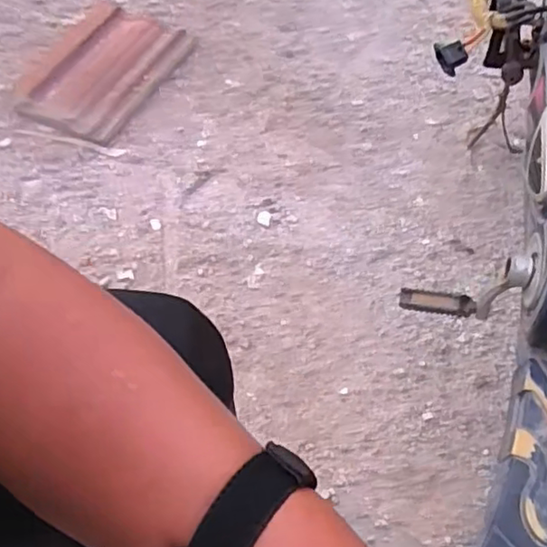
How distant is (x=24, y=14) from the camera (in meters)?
1.417

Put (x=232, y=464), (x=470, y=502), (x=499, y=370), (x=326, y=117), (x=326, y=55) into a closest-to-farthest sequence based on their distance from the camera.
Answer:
(x=232, y=464)
(x=470, y=502)
(x=499, y=370)
(x=326, y=117)
(x=326, y=55)

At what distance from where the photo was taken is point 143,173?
1.156 meters

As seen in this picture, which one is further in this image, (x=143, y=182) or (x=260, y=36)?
(x=260, y=36)

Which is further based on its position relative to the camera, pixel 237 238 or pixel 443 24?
pixel 443 24

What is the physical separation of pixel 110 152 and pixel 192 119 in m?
0.165

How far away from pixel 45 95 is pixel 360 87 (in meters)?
0.601

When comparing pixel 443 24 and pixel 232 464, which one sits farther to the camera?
pixel 443 24

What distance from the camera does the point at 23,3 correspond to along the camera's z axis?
1.447m

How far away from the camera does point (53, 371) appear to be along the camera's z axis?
0.236 metres

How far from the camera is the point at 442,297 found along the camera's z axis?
786 millimetres

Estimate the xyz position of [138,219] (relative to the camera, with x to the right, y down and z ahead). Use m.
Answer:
(-0.220, -0.085, 1.084)

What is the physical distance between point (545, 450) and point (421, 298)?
0.851 ft

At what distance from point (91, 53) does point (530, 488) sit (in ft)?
3.748

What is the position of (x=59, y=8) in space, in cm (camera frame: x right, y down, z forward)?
(-44.5, -55.1, 142.5)

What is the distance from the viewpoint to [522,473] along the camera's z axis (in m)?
0.583

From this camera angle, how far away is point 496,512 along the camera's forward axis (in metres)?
0.566

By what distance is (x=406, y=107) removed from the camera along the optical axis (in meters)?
1.261

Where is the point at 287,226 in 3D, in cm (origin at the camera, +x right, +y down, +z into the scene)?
(2.8, -7.5, 108.5)

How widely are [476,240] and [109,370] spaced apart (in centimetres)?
92.5

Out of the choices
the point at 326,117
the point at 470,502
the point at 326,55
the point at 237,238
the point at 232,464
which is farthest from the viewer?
the point at 326,55

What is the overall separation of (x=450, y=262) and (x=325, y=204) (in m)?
0.239

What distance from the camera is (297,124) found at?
121.8 centimetres
